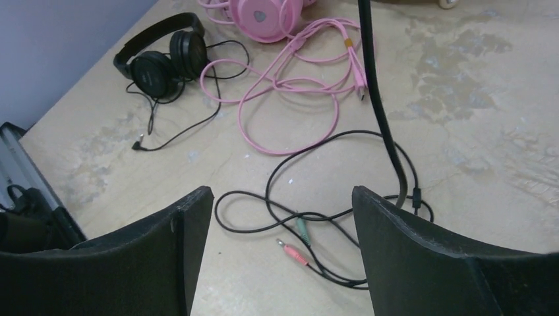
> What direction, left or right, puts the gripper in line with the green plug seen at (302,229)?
Right
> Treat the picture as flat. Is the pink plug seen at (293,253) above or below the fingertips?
Below
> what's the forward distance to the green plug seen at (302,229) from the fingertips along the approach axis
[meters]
~0.06m
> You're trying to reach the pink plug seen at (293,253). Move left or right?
Right
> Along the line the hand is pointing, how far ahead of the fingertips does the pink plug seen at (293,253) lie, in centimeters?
~3cm
